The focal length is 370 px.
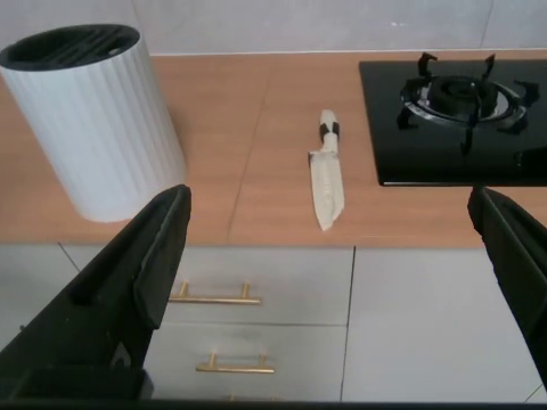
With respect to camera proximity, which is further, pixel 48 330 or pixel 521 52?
pixel 521 52

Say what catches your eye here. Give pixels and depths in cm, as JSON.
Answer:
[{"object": "knife", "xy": [327, 186], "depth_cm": 49.2}, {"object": "holder", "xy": [91, 120], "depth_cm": 40.0}]

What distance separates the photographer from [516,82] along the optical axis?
64.5 centimetres

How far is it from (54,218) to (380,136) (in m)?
0.482

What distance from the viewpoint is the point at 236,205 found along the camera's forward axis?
0.499m

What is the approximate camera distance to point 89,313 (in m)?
0.082

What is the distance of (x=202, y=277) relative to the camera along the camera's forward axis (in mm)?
548

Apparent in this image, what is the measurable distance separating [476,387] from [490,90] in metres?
0.690

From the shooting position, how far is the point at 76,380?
0.066 m

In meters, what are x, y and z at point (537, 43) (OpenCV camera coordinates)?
(0.607, -0.372, 0.797)

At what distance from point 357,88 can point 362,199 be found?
31.5cm

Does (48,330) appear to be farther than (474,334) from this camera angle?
No

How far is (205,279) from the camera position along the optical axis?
0.551 metres

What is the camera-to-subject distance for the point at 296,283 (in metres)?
0.543

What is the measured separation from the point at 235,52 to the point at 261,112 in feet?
1.024

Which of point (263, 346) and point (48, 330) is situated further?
point (263, 346)

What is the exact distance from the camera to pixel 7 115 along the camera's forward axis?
756 mm

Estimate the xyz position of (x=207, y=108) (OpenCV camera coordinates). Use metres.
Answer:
(-0.119, -0.178, 0.695)
